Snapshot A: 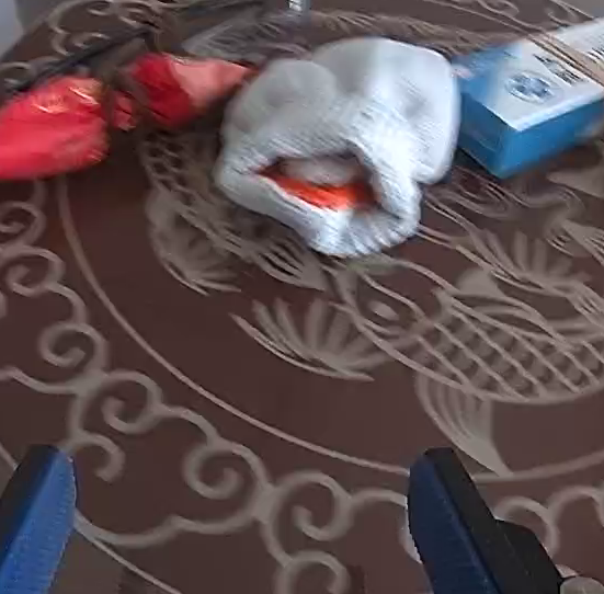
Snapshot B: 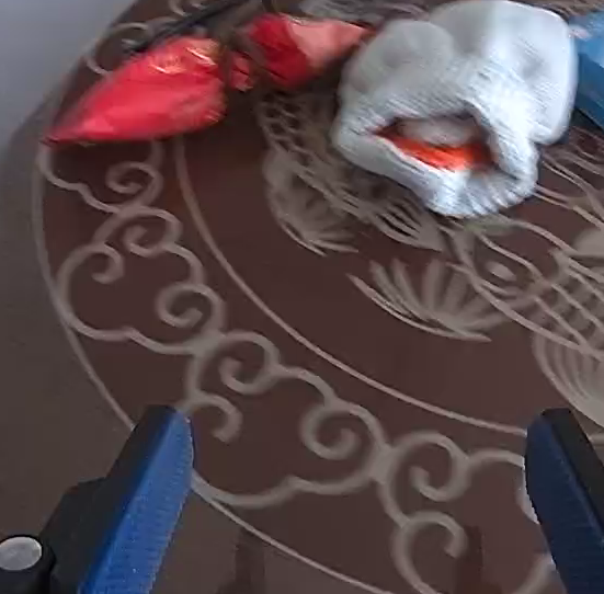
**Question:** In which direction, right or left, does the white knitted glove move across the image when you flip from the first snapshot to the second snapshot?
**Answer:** Right.

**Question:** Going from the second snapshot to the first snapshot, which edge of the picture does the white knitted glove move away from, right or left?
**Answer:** Right.

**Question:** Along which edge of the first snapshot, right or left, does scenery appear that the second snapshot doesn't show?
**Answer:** Right.

